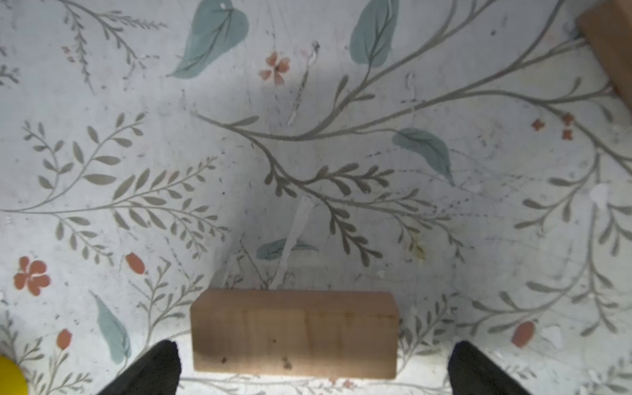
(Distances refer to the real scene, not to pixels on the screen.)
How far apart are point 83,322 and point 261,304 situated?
0.084m

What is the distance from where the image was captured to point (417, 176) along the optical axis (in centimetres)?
10.4

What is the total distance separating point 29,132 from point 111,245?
53 mm

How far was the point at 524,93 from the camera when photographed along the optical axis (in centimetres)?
9.8

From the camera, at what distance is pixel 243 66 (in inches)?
4.04

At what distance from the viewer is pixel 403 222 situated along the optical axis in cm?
10.6

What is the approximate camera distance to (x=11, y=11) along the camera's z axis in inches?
4.16

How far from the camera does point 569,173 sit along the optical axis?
0.328 feet

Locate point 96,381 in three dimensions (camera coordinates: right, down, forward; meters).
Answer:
(-0.098, 0.077, 0.124)

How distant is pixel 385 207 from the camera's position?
0.348ft

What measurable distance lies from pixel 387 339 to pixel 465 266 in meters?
0.040

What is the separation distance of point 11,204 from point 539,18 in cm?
21.3

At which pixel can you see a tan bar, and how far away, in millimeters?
(295, 333), 100 millimeters

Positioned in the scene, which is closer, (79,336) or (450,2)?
(450,2)

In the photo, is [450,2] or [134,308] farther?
[134,308]

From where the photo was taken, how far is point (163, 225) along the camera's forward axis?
0.113 metres

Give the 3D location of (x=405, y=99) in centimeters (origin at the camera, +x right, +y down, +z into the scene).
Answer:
(3.2, -3.3, 10.1)
